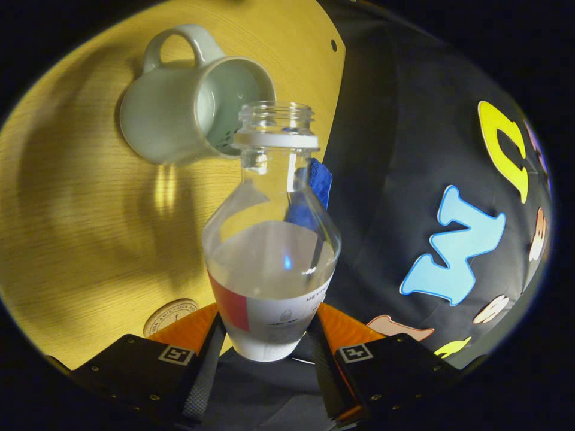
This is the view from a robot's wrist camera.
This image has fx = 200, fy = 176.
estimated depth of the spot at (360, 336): 8 cm
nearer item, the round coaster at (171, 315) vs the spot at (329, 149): the round coaster at (171, 315)
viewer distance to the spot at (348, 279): 50 cm
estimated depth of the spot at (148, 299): 14 cm
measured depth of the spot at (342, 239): 49 cm
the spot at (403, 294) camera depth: 44 cm
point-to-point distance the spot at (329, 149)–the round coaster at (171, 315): 51 cm
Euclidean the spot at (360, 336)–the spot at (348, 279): 46 cm
